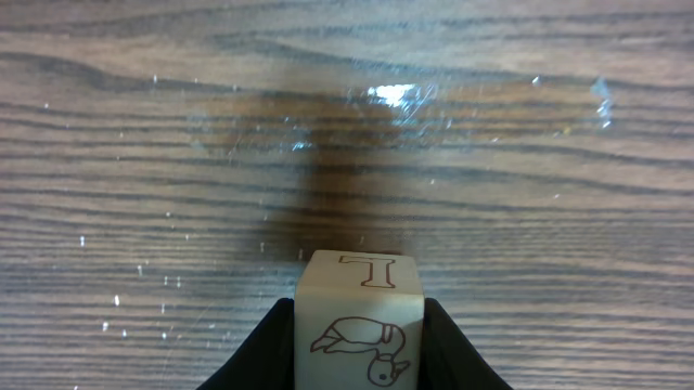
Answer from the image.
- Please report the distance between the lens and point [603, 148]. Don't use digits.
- Eleven centimetres
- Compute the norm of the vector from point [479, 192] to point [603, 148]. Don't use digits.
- Four centimetres
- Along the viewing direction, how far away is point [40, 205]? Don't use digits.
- Eleven centimetres
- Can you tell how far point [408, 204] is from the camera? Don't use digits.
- Eleven centimetres
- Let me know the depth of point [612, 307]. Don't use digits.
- Twelve centimetres
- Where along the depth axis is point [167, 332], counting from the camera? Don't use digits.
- Twelve centimetres
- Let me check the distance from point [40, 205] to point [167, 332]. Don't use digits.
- Six centimetres
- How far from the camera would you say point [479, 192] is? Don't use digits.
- Eleven centimetres
